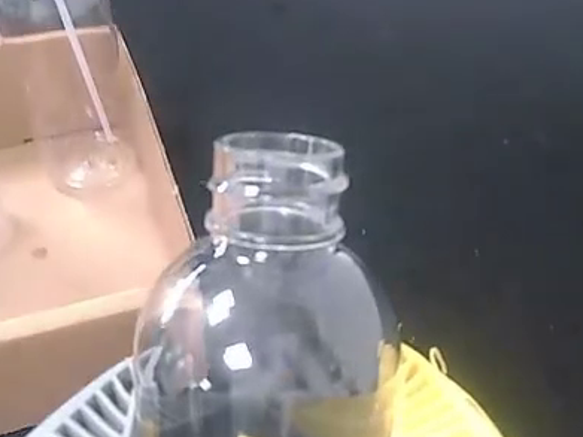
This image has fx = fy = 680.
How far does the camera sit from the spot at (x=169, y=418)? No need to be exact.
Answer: 10 cm
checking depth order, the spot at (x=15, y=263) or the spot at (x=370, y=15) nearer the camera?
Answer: the spot at (x=15, y=263)
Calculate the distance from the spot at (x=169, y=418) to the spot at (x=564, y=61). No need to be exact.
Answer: 36 cm
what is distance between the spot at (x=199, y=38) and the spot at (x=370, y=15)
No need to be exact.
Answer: 11 cm
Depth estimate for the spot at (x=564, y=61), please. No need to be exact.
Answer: 40 cm
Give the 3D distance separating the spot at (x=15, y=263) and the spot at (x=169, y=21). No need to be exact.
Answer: 20 cm
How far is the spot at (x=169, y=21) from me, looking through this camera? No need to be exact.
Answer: 42 cm
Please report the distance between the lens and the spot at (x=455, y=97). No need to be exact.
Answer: 37 cm
